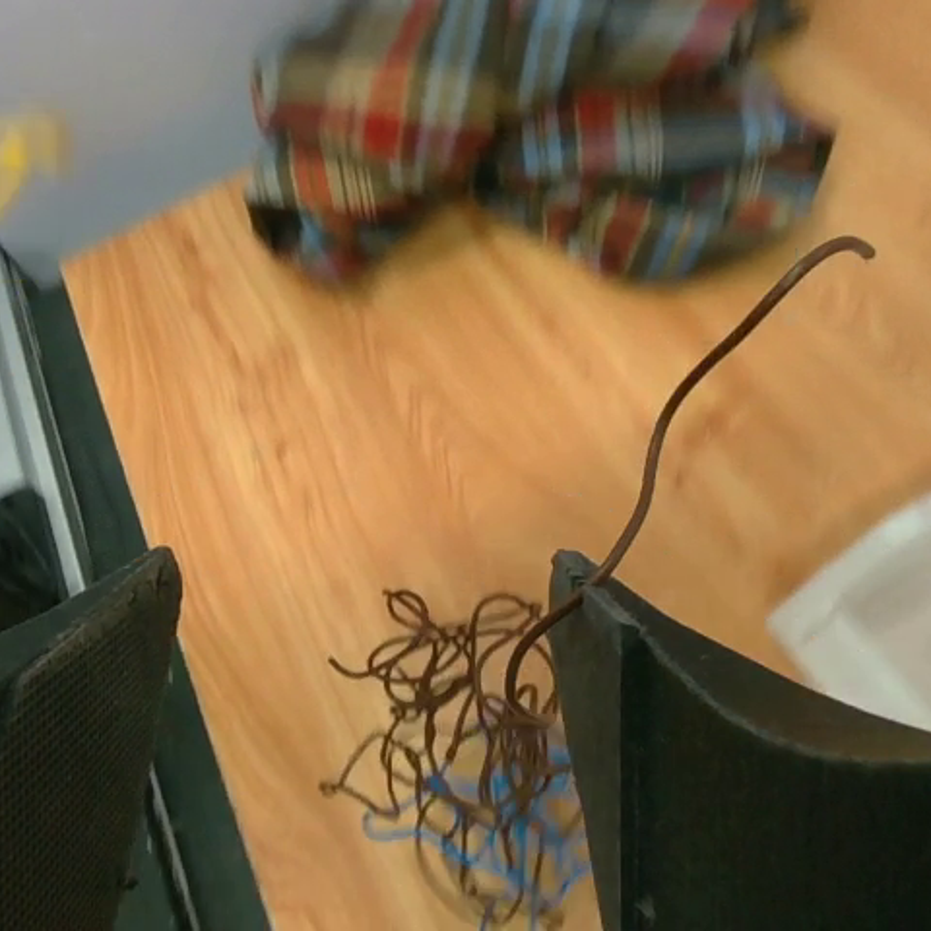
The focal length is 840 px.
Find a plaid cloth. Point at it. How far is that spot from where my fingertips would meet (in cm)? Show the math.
Where the fingertips would meet: pixel (365, 570), depth: about 14.9 cm
Plaid cloth: pixel (580, 111), depth: about 43.7 cm
Forward = object depth - fingertip depth = 43.7 - 14.9 = 28.8 cm
Right of the fingertips: about 10.2 cm
Down from the fingertips: about -20.3 cm
Straight-line distance = sqrt(forward^2 + right^2 + down^2) = sqrt(28.8^2 + 10.2^2 + (-20.3)^2) = 36.7 cm
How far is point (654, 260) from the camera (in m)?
0.43
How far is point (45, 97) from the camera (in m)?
0.52
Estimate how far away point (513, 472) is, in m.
0.42
